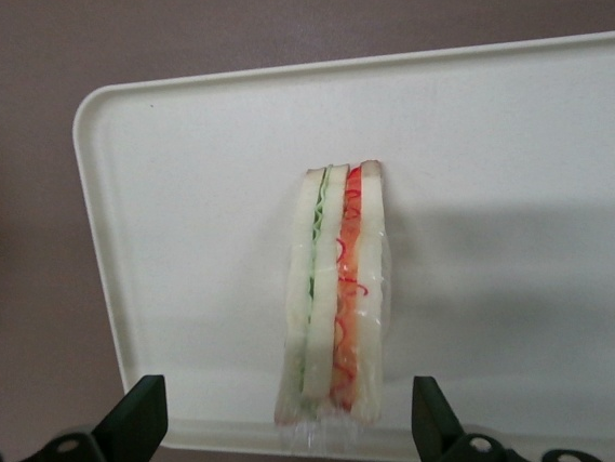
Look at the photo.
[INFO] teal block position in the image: not in this picture
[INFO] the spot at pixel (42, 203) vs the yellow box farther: no yellow box visible
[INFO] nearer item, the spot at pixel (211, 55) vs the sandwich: sandwich
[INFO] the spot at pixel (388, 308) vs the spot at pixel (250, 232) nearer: spot at pixel (388, 308)
